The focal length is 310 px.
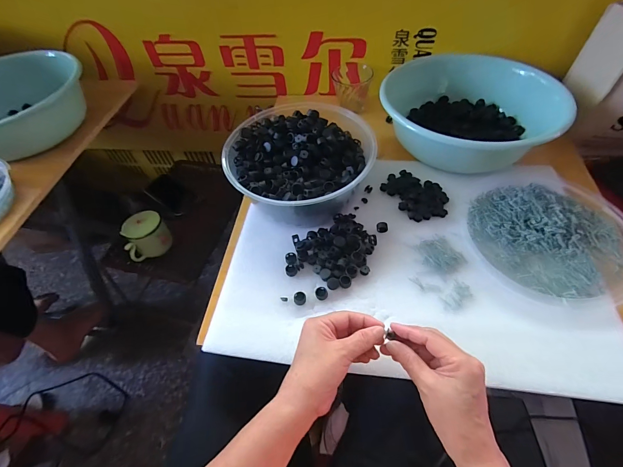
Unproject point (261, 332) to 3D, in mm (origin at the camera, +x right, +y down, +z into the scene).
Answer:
(-69, 138, 431)

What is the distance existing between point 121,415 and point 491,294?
1.07 meters

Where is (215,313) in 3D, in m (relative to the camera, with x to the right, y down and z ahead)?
(-0.140, 0.118, 0.453)

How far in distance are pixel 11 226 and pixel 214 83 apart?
0.54m

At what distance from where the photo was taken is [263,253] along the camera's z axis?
0.50 metres

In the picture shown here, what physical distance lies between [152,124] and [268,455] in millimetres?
1039

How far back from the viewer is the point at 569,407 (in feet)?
2.01

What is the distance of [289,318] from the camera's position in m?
0.44

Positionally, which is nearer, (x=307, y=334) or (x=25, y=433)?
(x=307, y=334)

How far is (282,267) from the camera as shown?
47.9cm

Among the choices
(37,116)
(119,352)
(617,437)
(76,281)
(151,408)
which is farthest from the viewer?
(76,281)

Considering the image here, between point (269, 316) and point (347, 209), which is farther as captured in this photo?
point (347, 209)

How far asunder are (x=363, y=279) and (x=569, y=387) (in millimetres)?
270

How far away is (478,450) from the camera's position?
0.28m

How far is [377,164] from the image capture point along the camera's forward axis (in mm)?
594

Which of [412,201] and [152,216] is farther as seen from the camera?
[152,216]

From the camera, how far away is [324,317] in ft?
1.18

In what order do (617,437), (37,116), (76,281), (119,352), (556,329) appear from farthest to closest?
(76,281)
(119,352)
(617,437)
(37,116)
(556,329)

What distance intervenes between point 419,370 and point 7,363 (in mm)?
1516

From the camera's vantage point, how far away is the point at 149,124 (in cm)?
101.5

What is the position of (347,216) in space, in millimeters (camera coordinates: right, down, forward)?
(62, -29, 530)

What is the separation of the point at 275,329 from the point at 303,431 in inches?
5.66

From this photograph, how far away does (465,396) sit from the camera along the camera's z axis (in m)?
0.30
